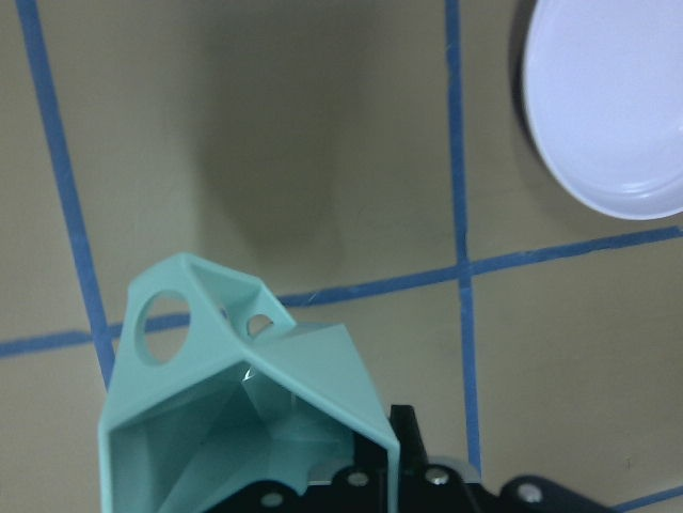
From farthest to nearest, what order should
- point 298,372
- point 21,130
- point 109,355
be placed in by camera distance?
point 109,355 → point 21,130 → point 298,372

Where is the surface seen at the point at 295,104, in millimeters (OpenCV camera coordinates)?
(-30, -94, 301)

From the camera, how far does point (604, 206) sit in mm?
333

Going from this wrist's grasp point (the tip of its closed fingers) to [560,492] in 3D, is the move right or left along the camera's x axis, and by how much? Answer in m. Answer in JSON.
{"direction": "right", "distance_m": 0.034}

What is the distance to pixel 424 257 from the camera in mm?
341

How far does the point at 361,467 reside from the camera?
0.386 feet

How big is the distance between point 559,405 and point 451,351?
10.9 centimetres

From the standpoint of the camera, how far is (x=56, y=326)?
30.2 cm

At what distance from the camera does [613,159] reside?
34.8cm

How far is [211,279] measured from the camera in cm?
20.2

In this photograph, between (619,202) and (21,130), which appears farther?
(619,202)

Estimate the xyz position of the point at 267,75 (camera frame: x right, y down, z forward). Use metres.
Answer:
(-0.046, -0.109, 0.294)

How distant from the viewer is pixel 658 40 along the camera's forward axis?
0.337 m

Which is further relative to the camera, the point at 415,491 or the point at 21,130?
the point at 21,130

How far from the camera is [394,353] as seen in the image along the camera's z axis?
1.158 feet

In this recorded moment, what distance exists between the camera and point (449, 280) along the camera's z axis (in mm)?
349

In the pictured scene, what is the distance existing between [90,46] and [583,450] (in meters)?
0.456

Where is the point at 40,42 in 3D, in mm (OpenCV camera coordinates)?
(-165, -117, 267)

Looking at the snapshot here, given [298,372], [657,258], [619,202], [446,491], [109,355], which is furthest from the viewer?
[657,258]

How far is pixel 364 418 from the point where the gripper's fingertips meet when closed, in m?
0.023

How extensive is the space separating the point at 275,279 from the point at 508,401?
0.205 m

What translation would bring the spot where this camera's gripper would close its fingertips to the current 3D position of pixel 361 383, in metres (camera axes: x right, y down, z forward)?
(-0.007, -0.015, 0.009)

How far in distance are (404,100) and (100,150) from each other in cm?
18.5

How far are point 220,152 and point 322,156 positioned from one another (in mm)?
63

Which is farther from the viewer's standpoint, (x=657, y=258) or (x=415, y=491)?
(x=657, y=258)

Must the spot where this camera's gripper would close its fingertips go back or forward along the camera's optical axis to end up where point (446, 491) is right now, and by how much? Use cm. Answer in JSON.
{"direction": "back", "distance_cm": 5.2}

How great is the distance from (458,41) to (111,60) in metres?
0.207
